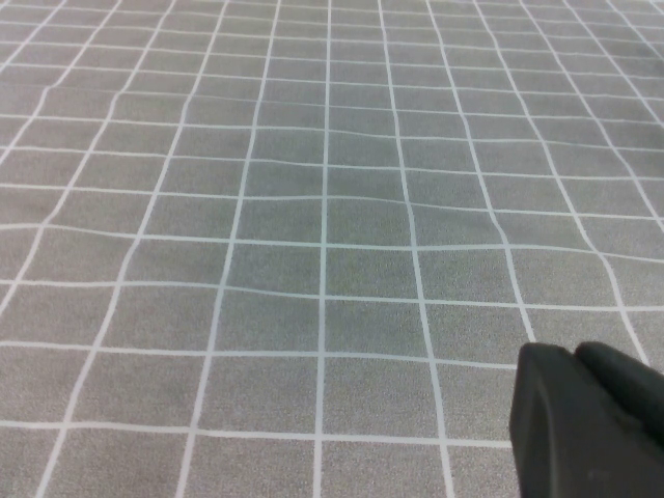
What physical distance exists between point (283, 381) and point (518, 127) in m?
0.251

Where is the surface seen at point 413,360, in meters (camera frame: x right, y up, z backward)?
(0.033, -0.045, -0.267)

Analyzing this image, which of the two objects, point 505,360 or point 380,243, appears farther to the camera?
point 380,243

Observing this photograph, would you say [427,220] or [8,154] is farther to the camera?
[8,154]

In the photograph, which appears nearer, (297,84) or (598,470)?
(598,470)

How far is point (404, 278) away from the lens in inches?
12.02

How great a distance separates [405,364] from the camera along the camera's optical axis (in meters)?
0.265

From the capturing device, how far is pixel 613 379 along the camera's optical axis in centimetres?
9.9

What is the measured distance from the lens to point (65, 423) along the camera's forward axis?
0.250 metres

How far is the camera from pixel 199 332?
0.283 metres

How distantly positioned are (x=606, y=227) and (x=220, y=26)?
36.6cm

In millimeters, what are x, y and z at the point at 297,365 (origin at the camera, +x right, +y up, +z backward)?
(-16, -47, -267)

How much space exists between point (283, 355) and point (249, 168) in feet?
0.489

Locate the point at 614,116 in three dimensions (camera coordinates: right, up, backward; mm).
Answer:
(188, 93, -427)

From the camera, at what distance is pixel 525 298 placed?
0.959 ft

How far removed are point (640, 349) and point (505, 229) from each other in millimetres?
92

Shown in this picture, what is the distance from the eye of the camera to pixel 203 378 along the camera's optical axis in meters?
0.263

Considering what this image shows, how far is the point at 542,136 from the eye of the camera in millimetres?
409

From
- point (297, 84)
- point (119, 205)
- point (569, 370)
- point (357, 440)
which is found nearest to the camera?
point (569, 370)

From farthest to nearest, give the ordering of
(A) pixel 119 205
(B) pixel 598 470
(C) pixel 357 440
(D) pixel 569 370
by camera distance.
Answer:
(A) pixel 119 205
(C) pixel 357 440
(D) pixel 569 370
(B) pixel 598 470

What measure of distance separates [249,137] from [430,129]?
118 millimetres

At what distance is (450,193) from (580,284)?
0.092m

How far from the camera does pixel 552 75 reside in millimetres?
476
